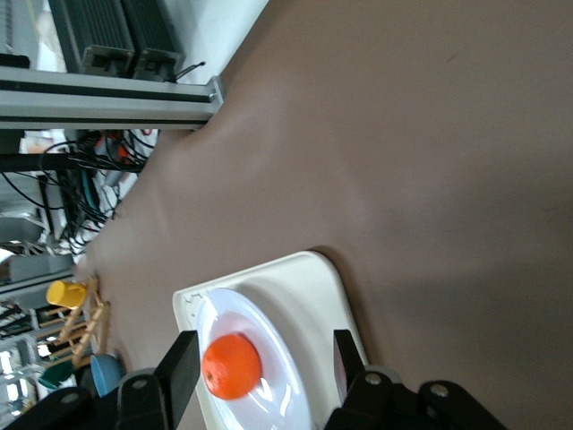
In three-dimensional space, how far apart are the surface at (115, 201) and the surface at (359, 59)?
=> 69.1 cm
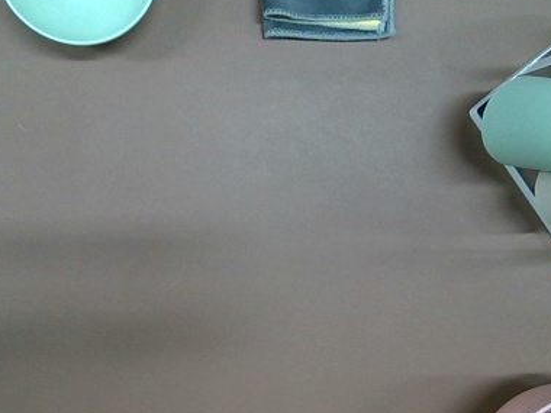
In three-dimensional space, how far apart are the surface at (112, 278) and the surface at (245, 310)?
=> 13.5 cm
